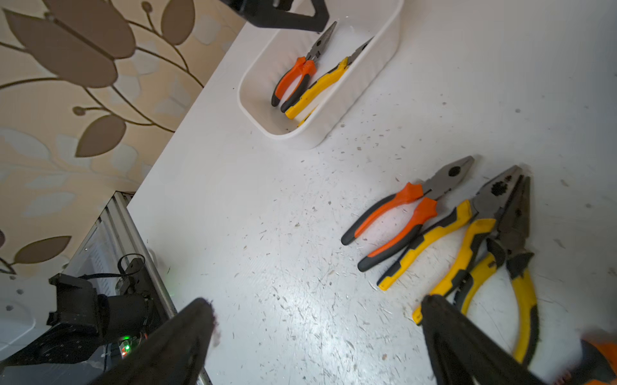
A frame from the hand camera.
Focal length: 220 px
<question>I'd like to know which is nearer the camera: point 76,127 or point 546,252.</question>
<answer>point 546,252</answer>
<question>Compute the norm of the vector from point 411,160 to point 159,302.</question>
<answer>45.3 centimetres</answer>
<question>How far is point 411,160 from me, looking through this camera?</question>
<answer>26.0 centimetres</answer>
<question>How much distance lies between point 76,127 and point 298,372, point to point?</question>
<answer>59.6 centimetres</answer>
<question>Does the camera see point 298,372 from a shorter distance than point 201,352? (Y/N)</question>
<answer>N</answer>
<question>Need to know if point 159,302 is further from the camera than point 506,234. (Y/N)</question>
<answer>Y</answer>
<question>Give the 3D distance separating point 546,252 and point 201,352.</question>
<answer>27.5 centimetres</answer>
